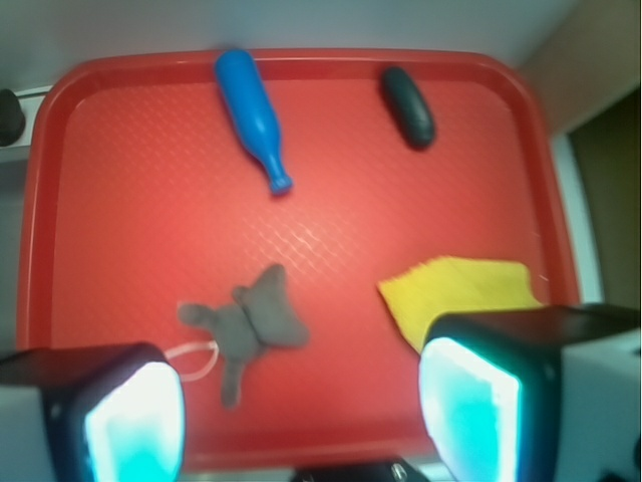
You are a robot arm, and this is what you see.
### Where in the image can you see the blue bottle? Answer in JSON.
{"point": [252, 112]}

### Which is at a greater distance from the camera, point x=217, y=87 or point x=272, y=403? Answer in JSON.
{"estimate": "point x=217, y=87"}

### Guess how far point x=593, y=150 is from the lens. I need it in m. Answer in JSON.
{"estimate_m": 0.260}

